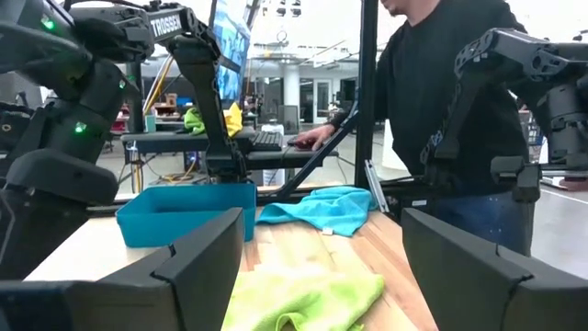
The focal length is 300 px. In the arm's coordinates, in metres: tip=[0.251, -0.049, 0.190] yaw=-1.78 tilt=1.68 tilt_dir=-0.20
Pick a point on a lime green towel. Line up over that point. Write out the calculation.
Lime green towel: pixel (322, 302)
Where the gripper would land: below the image
Gap right in the image: about 0.024 m
Gap up in the image: about 0.240 m
Image right, in the arm's axes = (cos(yaw), sin(yaw)) = (cos(-1.78), sin(-1.78)) = (-0.208, -0.978)
Image up, in the arm's axes = (-sin(yaw), cos(yaw)) = (0.978, -0.208)
Move = gap right * image right + gap up * image up = 0.024 * (-0.208, -0.978) + 0.240 * (0.978, -0.208) = (0.230, -0.073) m
Goal = tip + move = (0.251, -0.049) + (0.230, -0.073) = (0.481, -0.122) m
Length of the move = sqrt(0.230^2 + (-0.073)^2) = 0.241 m
Lined up before moving (within 0.02 m)? 0.241 >= 0.02, so no
